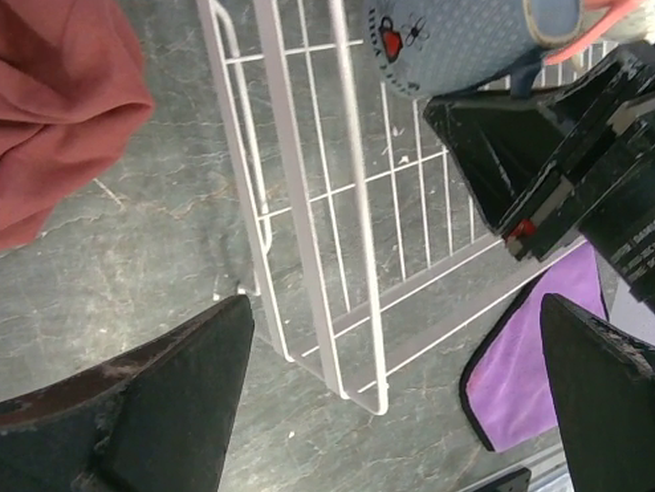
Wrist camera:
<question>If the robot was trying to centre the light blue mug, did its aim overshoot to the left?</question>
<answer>Yes.</answer>
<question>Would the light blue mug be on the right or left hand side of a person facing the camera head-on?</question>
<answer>Left.</answer>
